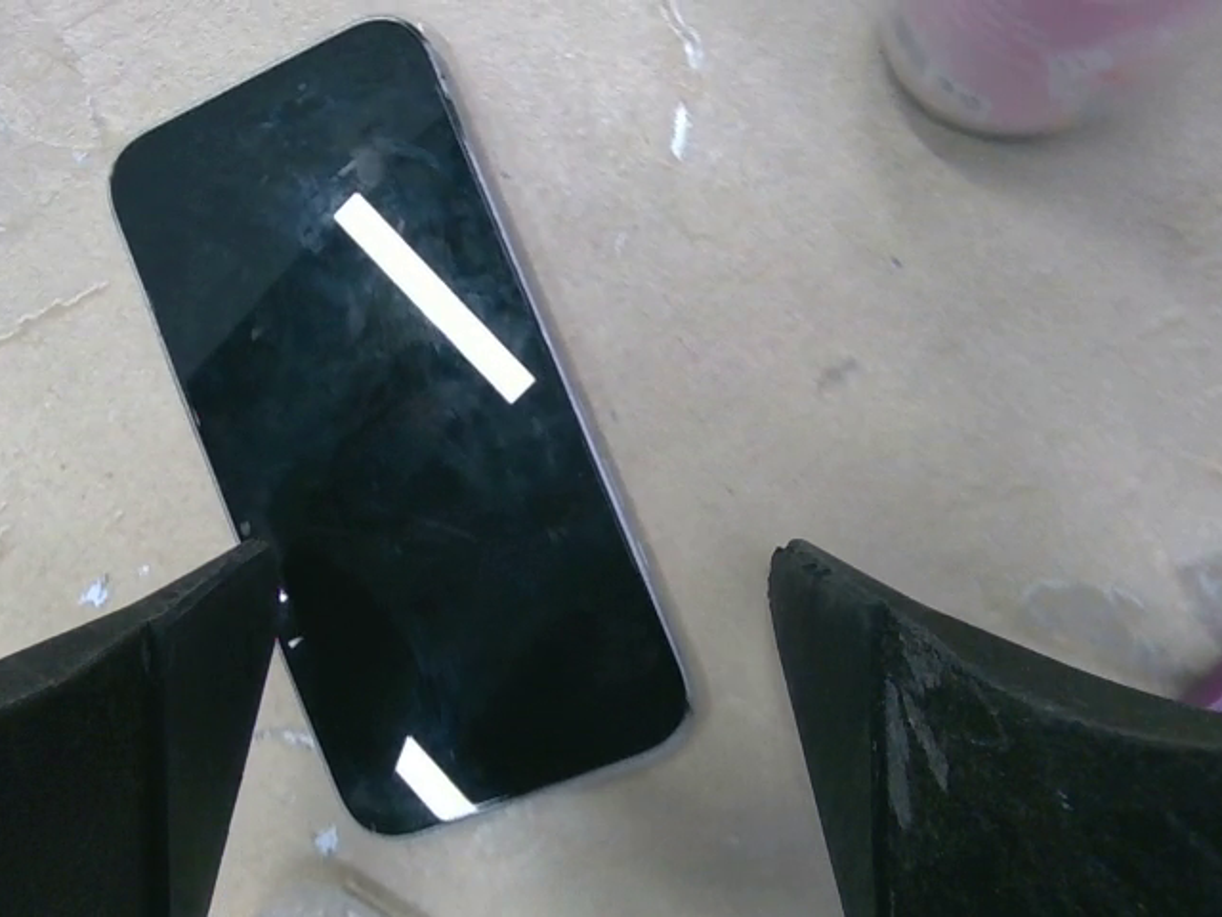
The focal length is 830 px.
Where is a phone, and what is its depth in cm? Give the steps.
Position in the image: (401, 453)
Edges: (251, 79), (535, 789)
Size in the image = sqrt((535 - 251)**2 + (789 - 79)**2) = 765 px
Actual size ~ 14.5 cm
Depth = focal length * actual size / size in the image = 830 * 14.5 / 765 = 15.7 cm
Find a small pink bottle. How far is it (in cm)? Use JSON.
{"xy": [1009, 65], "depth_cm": 11.9}
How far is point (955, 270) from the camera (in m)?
0.147
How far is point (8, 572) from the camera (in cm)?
17.7
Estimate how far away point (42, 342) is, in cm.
17.3
